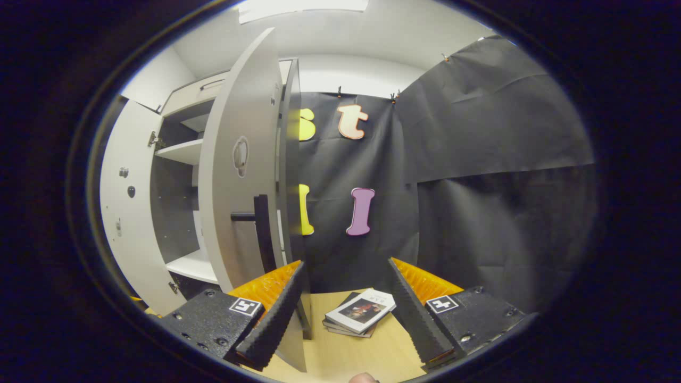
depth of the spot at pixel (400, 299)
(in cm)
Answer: 9.4cm
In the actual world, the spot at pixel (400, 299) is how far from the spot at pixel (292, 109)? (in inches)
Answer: 20.2in
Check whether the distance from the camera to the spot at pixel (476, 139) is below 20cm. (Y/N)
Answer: N
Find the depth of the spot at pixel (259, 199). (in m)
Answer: 0.140m
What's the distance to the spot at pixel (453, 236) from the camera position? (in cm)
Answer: 57.1cm
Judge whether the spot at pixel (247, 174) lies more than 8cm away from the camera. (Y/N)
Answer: Y
